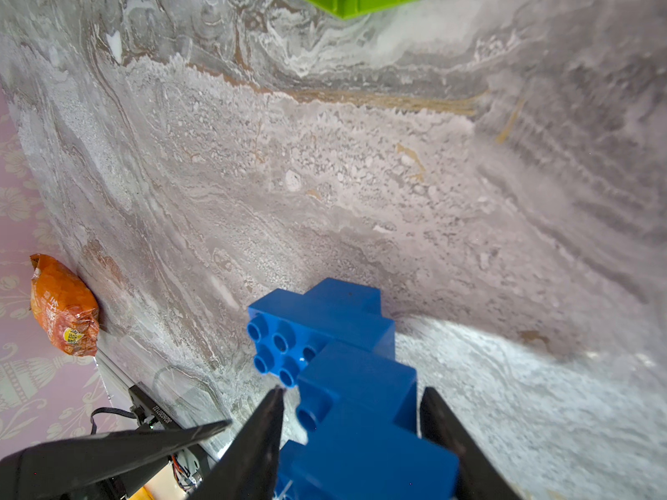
the square blue lego brick at pixel 348,373 above/below tool axis (wrist cam) (mm): up 15
